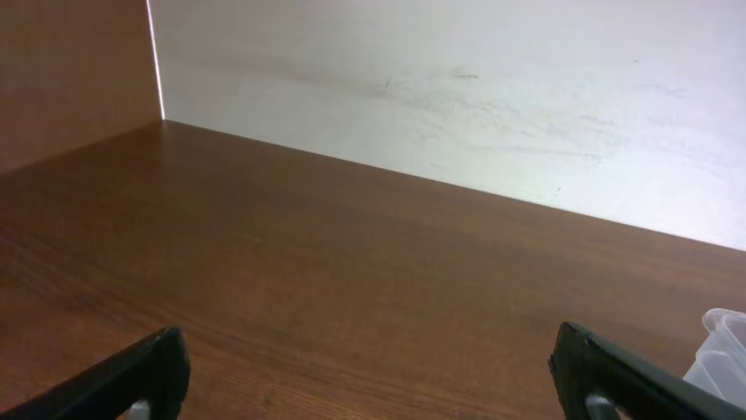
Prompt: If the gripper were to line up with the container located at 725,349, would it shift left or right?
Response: right

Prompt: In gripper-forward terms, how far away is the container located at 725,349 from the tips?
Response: approx. 10.2 cm

